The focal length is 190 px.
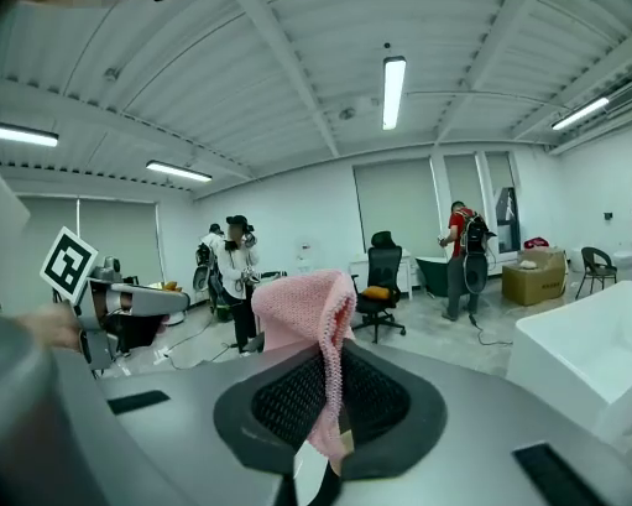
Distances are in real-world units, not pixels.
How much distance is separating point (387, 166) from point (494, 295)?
2948 mm

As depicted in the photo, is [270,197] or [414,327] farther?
[270,197]

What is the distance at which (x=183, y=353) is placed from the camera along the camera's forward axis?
1.981m

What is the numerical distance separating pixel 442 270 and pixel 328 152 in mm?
2818

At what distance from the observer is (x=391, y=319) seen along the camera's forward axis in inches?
87.03

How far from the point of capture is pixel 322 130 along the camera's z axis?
2332 mm

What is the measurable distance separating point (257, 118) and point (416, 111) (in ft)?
7.441

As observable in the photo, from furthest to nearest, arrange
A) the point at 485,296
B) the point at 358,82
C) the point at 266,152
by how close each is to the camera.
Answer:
the point at 266,152, the point at 485,296, the point at 358,82

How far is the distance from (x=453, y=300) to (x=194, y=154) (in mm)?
4035

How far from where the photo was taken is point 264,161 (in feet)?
11.115

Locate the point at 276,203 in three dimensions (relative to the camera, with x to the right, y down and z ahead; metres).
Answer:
(-0.824, -1.011, 3.744)

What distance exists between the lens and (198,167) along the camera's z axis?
3.068m

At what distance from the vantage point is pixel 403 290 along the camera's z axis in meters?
2.863

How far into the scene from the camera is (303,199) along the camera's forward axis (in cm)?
359.9

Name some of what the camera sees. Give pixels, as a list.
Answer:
- cloth (303, 324)

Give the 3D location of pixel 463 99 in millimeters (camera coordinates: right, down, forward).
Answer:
(1790, -1928, 1470)

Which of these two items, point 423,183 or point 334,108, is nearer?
point 334,108

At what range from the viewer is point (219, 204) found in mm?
4118
